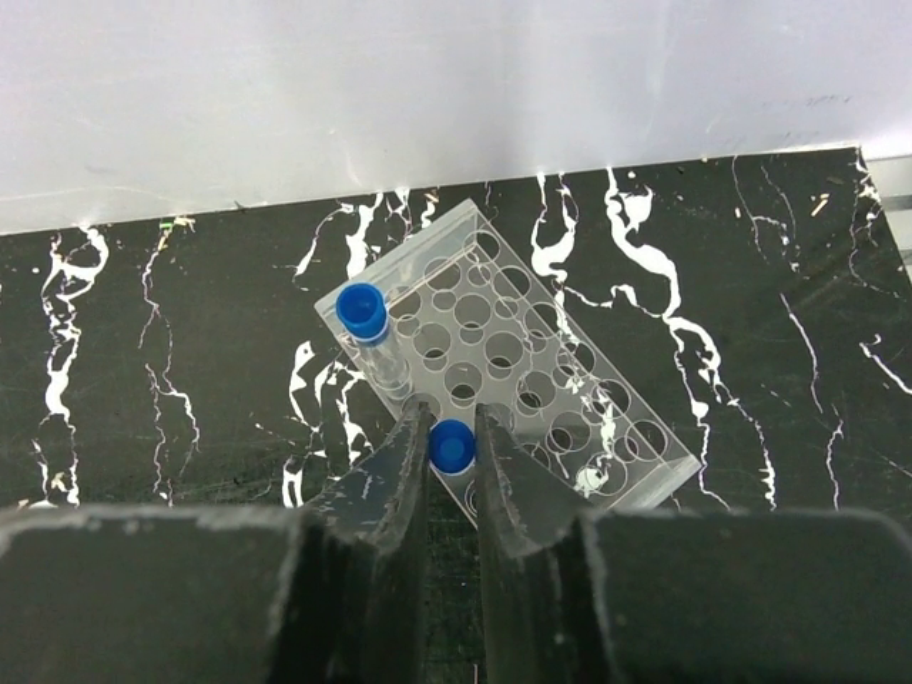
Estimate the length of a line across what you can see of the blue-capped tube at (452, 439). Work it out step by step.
True size ≈ 1.3 cm
Opposite edges: (452, 419), (452, 475)
Size in the image = 475 - 419 = 56 px
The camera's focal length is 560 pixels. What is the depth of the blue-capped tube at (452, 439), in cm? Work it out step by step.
Depth = focal length * true size / size in the image = 560 * 1.3 / 56 = 13.0 cm
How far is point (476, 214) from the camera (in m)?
0.25
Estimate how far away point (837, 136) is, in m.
0.27
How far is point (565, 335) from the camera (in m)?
0.24
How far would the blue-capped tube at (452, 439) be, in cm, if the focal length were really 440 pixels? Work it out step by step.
Depth = focal length * true size / size in the image = 440 * 1.3 / 56 = 10.2 cm
